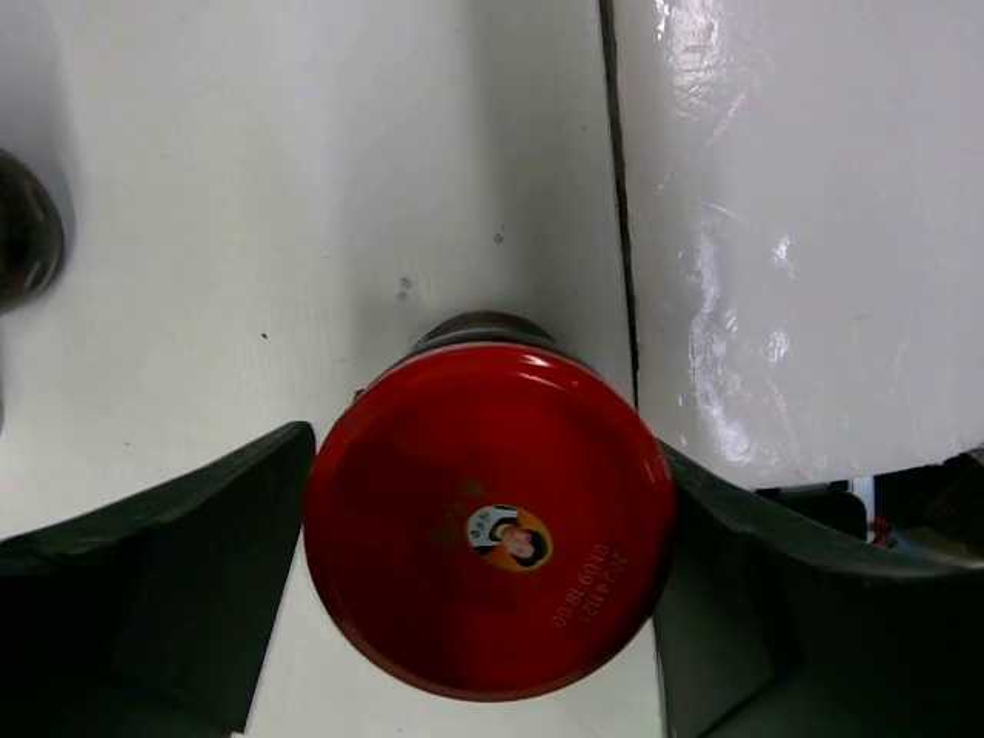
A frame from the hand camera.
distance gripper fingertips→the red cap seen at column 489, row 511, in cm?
4.5 cm
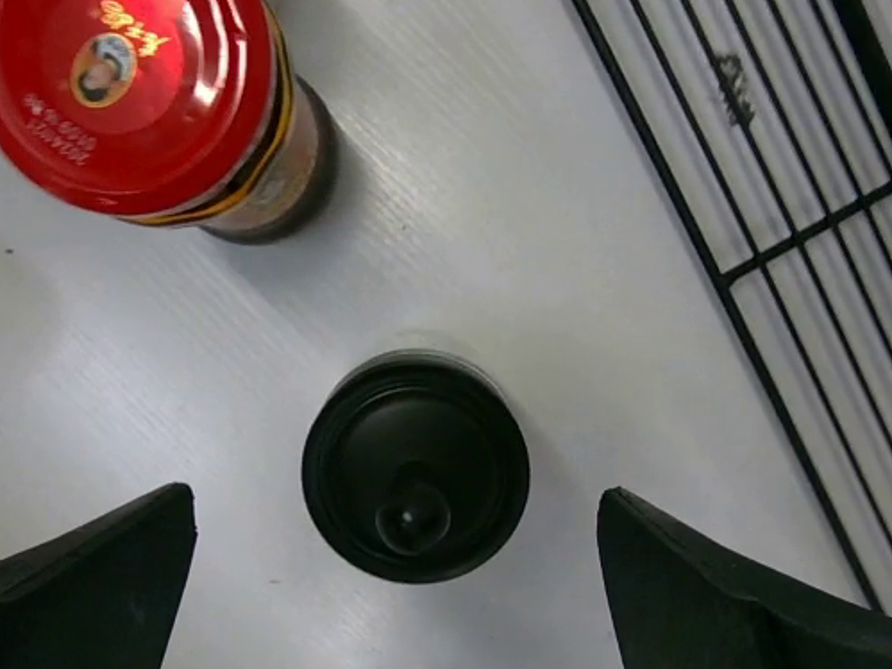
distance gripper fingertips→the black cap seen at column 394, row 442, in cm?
3.3 cm
